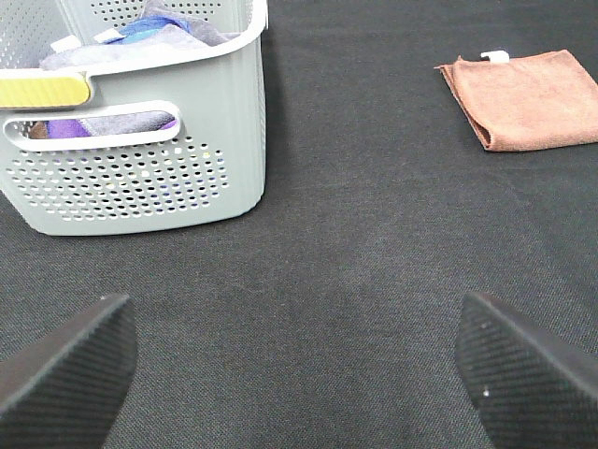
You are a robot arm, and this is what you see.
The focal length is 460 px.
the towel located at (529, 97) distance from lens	49.6 cm
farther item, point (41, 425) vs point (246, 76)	Point (246, 76)
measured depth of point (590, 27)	59.5 cm
